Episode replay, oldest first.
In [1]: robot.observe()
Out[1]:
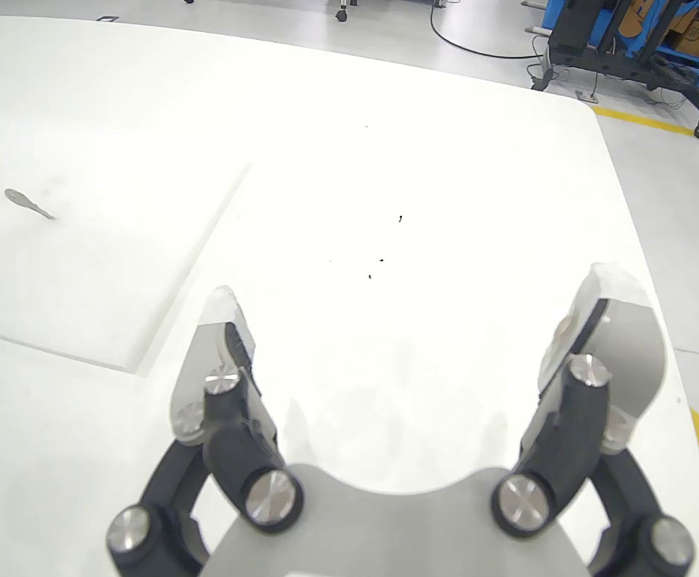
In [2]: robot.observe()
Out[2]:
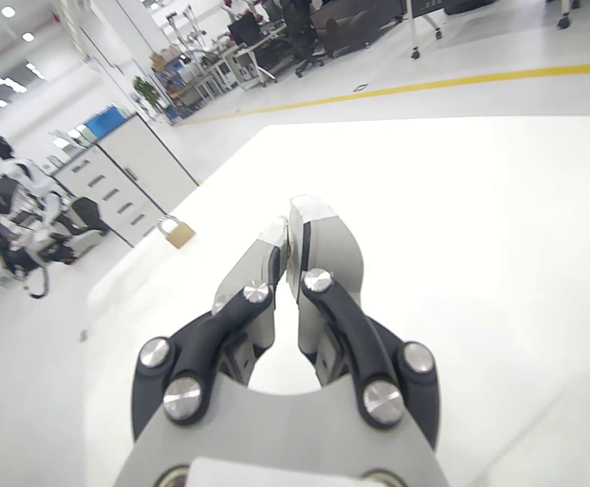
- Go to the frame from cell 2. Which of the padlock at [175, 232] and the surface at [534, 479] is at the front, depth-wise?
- The surface at [534, 479].
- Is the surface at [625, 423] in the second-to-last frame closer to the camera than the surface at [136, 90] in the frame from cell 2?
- Yes.
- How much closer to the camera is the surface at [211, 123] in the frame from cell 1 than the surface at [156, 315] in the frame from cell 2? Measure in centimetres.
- 5.9 cm.
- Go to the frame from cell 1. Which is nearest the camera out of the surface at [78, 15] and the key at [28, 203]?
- The key at [28, 203].
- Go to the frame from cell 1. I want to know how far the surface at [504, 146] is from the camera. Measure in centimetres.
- 34.3 cm.
